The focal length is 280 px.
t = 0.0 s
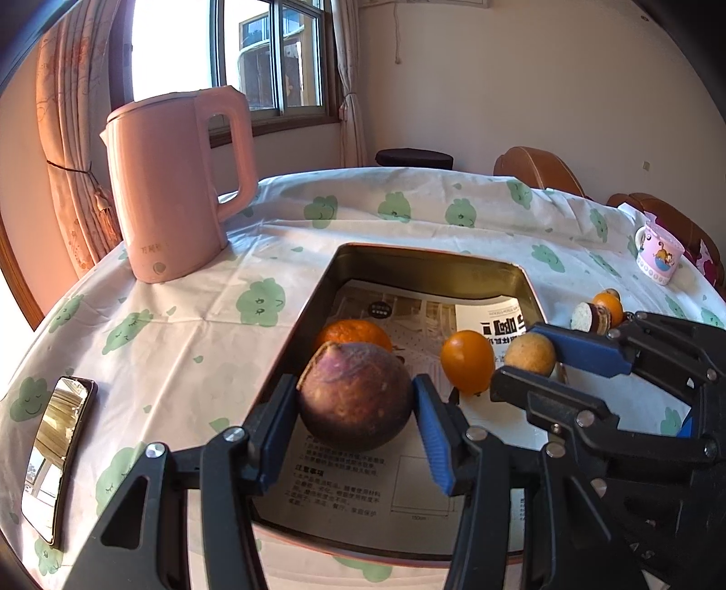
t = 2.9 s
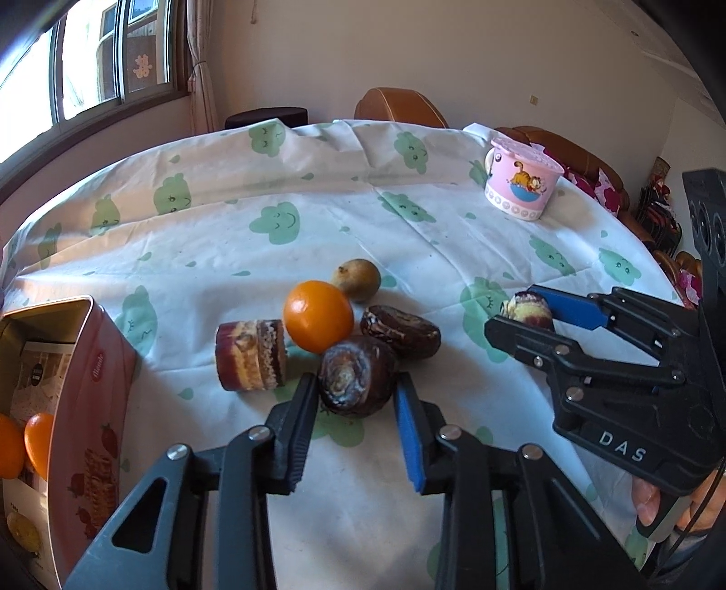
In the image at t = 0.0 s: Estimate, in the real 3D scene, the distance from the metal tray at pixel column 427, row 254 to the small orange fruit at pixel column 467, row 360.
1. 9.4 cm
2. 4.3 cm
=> 1. 9.4 cm
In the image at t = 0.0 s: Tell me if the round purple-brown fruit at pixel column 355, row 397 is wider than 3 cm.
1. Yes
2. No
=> 1. Yes
